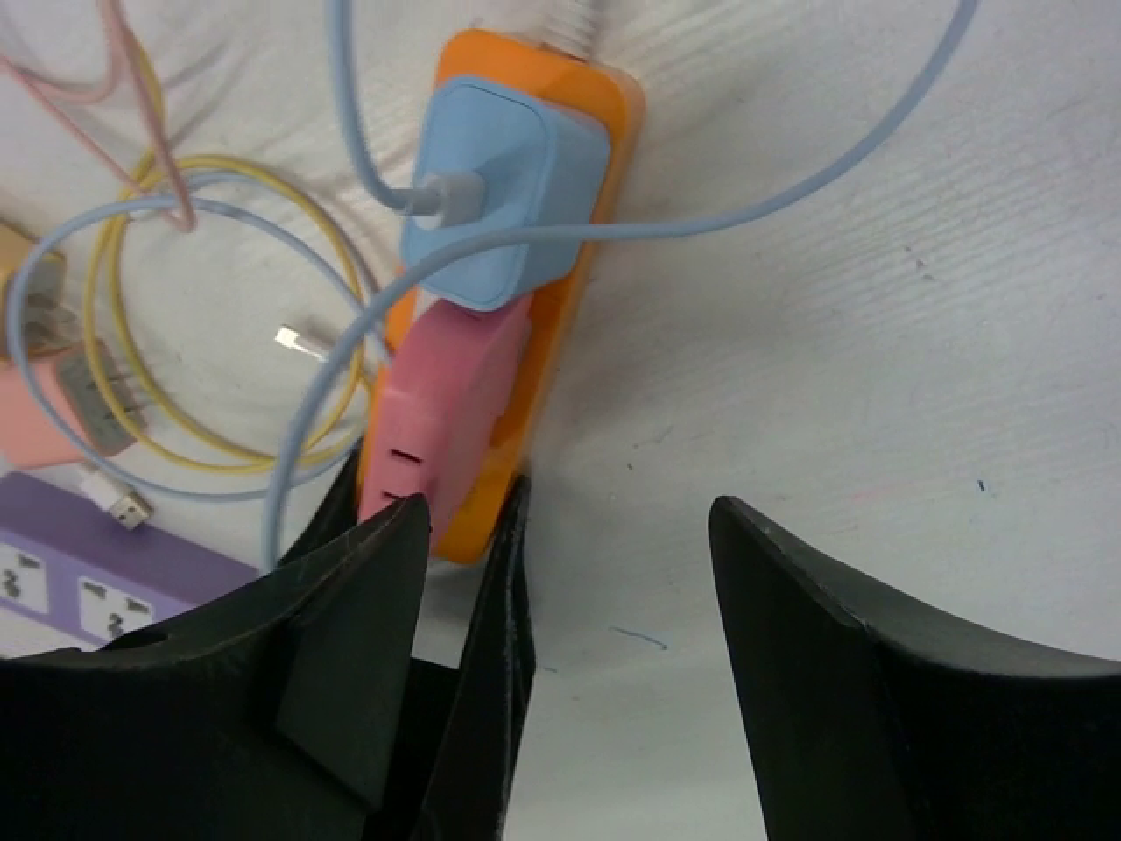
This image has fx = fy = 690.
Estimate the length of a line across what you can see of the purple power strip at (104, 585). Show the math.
Actual size ≈ 5.1 cm
Endpoints: (84, 638), (127, 531)
Size in pixels = √((127 − 84)² + (638 − 531)²) = 115 px
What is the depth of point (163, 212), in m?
0.230
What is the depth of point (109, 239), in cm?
23.8
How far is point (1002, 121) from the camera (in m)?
0.173
